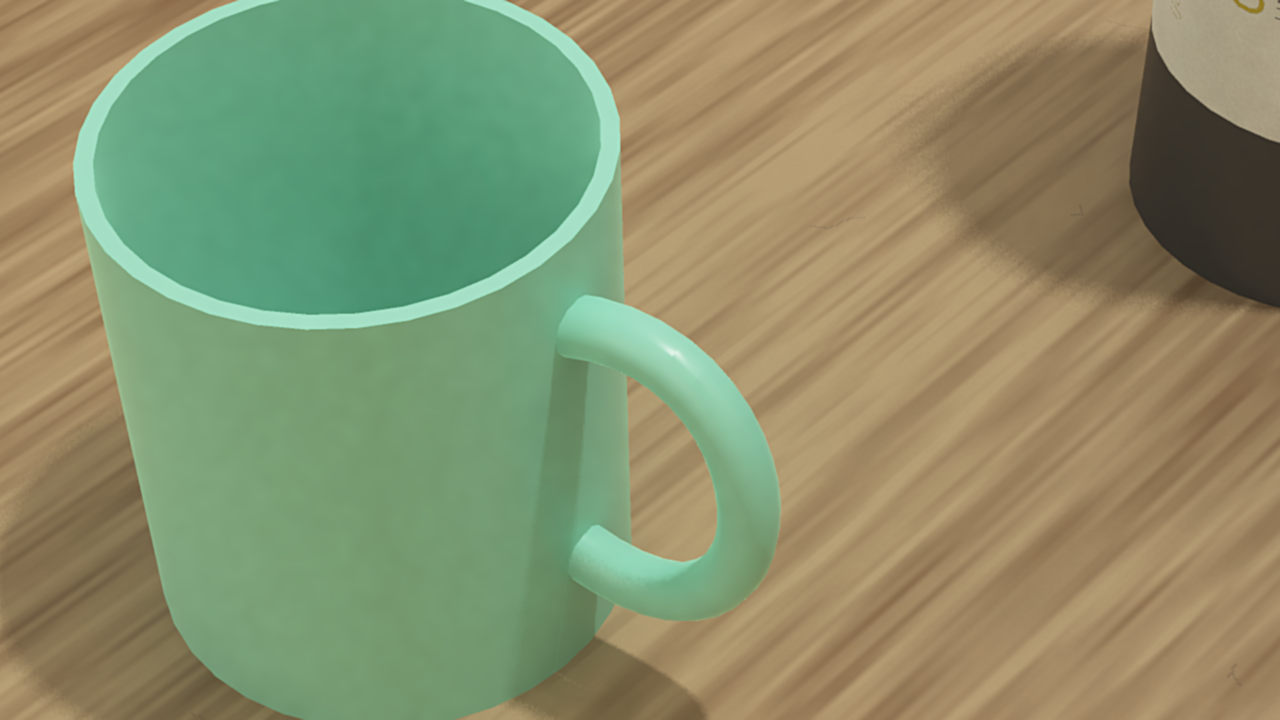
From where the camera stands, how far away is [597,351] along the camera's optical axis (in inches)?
15.57

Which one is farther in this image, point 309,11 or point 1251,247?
point 1251,247

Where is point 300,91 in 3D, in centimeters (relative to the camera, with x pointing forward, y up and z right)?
(44.8, 4.6, -5.8)

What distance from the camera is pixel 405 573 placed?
41.6cm

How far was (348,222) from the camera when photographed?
47.1cm

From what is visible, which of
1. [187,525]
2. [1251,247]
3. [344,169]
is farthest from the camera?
[1251,247]

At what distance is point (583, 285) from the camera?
0.40m

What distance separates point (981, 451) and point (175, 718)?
0.15 m

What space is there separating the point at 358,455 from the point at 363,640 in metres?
0.04

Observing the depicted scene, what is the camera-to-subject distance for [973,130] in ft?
1.82

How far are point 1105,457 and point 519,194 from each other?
4.76 inches

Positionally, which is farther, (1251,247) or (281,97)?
(1251,247)

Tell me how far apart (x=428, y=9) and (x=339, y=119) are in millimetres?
29

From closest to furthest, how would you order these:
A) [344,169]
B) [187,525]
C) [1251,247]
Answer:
[187,525], [344,169], [1251,247]

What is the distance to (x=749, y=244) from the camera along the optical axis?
529 millimetres

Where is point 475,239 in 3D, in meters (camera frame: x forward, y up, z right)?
(0.471, 0.022, -0.030)

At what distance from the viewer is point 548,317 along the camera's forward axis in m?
0.40

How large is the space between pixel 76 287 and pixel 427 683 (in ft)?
0.44

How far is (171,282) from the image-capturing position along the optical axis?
38.5cm

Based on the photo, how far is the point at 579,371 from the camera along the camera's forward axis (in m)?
0.41

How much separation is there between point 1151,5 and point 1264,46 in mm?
110

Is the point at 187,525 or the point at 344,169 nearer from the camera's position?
the point at 187,525

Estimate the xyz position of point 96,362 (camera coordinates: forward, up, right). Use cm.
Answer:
(50.8, 0.0, -10.6)
